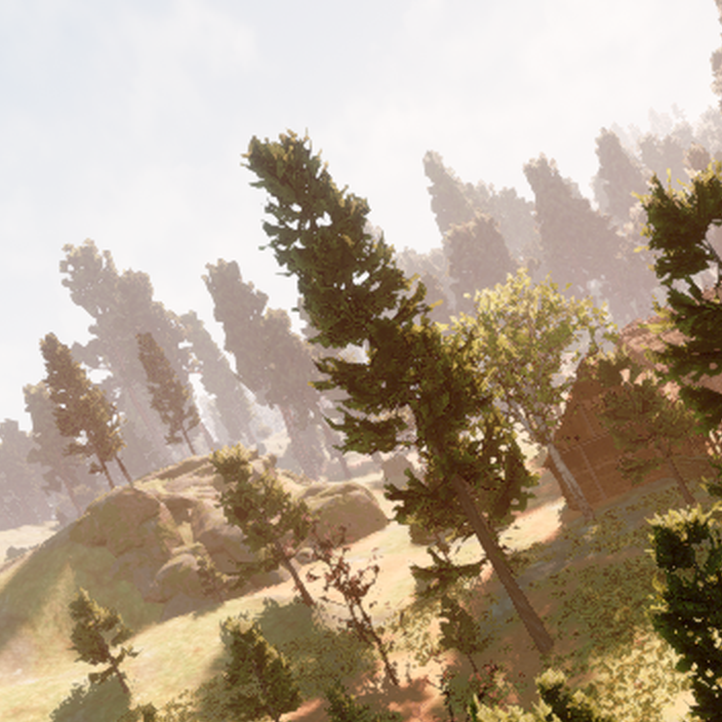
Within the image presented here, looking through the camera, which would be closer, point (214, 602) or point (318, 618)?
point (318, 618)

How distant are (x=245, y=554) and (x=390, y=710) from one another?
2561cm

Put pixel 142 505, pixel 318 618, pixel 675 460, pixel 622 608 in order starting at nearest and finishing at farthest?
pixel 622 608
pixel 675 460
pixel 318 618
pixel 142 505

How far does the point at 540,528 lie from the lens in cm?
4028

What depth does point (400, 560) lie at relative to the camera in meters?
46.6

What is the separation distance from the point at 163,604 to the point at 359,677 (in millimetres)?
21419

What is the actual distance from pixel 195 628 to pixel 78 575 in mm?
13240

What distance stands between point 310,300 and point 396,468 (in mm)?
53315

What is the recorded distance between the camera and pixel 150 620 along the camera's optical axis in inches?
1824

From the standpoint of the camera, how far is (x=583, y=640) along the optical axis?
85.7 feet

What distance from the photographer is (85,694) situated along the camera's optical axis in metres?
36.2

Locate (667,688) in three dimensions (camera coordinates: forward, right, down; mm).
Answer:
(20611, 10119, 10814)

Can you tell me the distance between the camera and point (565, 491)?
40.6 metres

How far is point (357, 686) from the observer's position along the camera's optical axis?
31.1 metres

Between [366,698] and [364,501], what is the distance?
28567mm

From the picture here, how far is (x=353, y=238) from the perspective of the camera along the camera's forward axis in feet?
95.0

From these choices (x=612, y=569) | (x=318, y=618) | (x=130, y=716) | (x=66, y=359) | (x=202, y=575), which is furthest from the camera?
(x=66, y=359)

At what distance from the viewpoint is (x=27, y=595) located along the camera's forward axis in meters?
48.3

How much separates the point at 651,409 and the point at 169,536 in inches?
1451

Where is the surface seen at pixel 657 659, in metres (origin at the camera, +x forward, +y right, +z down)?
(22.32, 10.55, 10.65)

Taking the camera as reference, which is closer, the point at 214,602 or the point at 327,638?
the point at 327,638

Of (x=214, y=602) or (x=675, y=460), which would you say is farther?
(x=214, y=602)

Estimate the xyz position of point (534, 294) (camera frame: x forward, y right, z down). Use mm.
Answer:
(59461, 15730, -5807)
